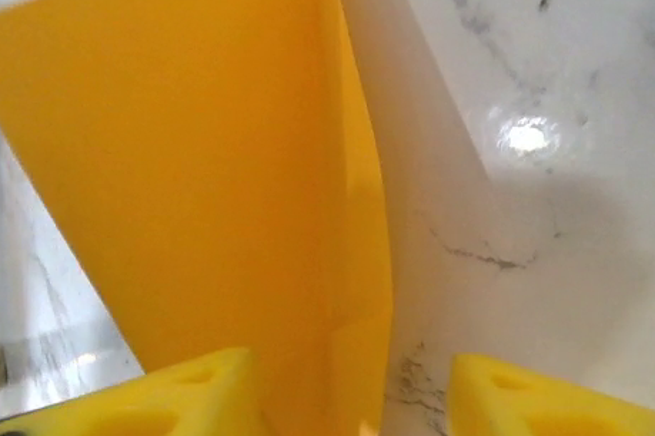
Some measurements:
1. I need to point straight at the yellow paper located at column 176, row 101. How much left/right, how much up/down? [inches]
1.7 inches left; 1.2 inches up
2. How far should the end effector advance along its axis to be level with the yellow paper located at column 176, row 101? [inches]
approx. 2.1 inches
